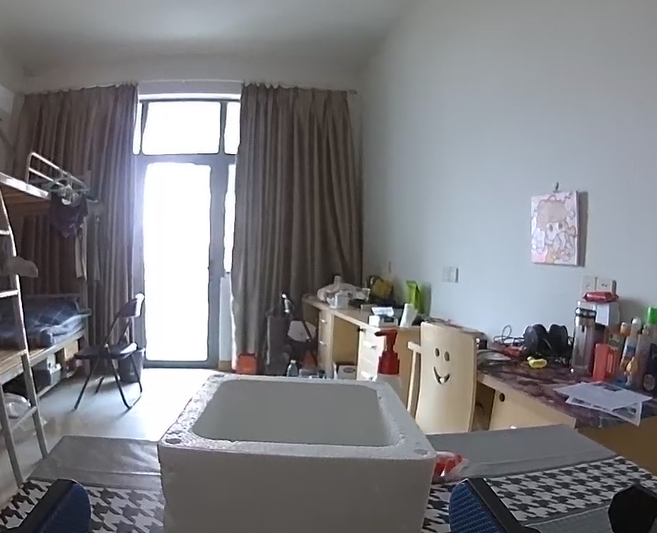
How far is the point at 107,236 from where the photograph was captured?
3.496 meters

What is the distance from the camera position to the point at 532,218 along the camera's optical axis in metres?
1.801

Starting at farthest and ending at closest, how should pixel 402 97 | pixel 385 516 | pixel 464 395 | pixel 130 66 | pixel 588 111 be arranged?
pixel 130 66, pixel 402 97, pixel 588 111, pixel 464 395, pixel 385 516

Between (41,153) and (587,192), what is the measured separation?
4.174 m

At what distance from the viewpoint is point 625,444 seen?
2.646ft

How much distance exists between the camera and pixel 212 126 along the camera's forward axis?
397.6cm

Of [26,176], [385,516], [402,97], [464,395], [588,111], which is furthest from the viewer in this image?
[402,97]

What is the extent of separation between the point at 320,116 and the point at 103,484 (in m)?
4.028

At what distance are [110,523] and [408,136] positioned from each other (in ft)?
10.329

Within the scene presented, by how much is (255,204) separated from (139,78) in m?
1.703

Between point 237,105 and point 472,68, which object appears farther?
point 237,105

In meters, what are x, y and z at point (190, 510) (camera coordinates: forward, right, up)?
(0.224, -0.082, -0.146)

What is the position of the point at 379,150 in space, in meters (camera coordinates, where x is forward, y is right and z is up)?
(3.695, 0.454, 1.018)

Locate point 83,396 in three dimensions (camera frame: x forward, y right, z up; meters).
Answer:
(2.733, -1.799, -0.903)

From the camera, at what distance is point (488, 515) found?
0.084m

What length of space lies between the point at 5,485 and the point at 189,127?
3450 mm

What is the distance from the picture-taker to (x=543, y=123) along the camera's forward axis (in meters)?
1.719

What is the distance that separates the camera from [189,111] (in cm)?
392.2

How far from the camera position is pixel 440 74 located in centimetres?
260.8

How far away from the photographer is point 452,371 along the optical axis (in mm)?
1321

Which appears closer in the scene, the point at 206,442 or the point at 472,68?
the point at 206,442

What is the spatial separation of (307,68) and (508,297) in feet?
10.213

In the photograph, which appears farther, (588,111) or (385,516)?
(588,111)
